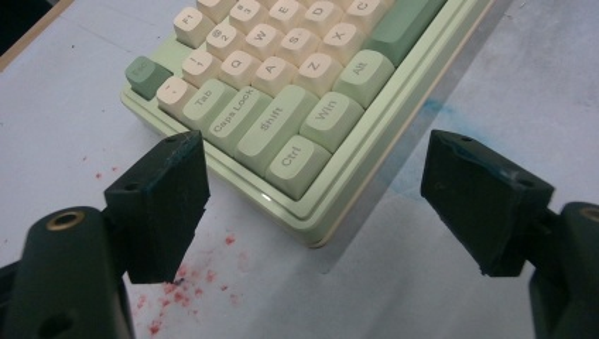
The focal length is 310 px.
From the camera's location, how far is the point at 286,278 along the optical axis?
127 millimetres

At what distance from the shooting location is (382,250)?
12.0 centimetres

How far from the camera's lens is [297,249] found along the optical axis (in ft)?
0.431

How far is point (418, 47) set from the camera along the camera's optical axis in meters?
0.129

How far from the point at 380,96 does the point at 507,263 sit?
75 millimetres

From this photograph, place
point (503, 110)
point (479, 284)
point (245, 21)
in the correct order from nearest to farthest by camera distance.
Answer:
point (479, 284), point (503, 110), point (245, 21)

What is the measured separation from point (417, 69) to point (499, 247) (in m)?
0.081

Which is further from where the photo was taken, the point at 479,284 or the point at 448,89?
the point at 448,89

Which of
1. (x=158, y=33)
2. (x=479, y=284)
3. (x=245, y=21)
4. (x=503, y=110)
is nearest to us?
(x=479, y=284)

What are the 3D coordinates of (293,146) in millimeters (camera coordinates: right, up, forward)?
(-3, 9, 120)

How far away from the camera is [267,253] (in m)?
0.135

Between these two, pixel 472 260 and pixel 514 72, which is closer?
pixel 472 260

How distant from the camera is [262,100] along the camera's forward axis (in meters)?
0.135

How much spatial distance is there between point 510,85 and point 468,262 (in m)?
0.080

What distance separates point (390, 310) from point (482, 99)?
9.7 cm

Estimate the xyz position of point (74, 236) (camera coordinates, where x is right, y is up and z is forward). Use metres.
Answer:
(-0.048, -0.014, 0.065)

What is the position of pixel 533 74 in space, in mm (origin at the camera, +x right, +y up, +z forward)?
(100, 41, 131)

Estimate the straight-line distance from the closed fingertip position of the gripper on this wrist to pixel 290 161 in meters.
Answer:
0.012

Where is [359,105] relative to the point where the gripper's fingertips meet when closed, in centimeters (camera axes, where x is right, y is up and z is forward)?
(1.9, 2.2, 1.7)

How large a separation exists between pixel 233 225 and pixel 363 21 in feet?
0.362

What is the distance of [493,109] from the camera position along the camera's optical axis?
0.426 feet

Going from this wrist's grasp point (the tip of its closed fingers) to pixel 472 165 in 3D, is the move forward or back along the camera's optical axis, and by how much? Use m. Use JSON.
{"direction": "back", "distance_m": 0.026}

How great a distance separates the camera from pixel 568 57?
129mm

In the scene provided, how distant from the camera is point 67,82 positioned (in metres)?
0.255

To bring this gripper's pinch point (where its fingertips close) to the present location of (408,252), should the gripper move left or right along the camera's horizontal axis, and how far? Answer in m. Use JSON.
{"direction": "right", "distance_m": 0.037}

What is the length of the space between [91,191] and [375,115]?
17.5cm

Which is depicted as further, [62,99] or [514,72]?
[62,99]
